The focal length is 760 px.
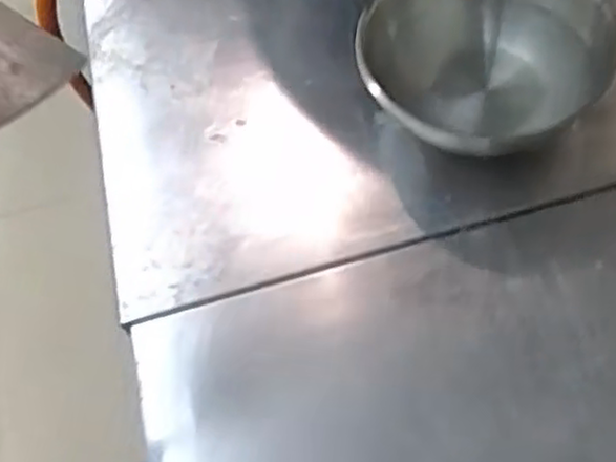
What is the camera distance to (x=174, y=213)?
23.93 inches

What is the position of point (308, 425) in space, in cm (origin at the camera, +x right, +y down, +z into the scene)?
(0.1, 13.2, 52.7)

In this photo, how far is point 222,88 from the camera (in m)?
0.663

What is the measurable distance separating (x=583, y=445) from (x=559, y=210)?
0.576 ft

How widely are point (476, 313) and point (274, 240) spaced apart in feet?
0.535

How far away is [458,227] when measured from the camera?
566mm

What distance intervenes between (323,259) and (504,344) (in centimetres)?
14.7

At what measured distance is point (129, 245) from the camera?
60.0cm

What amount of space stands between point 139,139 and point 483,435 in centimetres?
36.7

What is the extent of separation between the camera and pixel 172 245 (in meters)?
0.594

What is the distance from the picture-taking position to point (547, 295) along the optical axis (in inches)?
20.71

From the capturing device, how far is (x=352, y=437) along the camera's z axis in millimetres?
519

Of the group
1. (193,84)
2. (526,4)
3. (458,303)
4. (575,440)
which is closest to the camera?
(575,440)

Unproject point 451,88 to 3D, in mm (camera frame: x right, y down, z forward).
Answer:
(116, -115, 605)

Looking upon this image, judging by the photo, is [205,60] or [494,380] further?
[205,60]

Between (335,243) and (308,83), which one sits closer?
(335,243)

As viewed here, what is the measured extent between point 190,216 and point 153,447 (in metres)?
0.173

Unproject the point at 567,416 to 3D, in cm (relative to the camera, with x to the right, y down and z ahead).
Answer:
(16.9, 12.1, 48.8)

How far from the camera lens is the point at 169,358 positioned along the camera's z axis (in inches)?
21.75

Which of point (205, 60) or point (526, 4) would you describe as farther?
point (205, 60)

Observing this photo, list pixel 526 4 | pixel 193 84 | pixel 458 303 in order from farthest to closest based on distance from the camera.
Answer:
pixel 193 84 → pixel 526 4 → pixel 458 303

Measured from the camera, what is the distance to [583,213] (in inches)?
22.06

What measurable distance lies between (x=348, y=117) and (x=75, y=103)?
1.137 metres
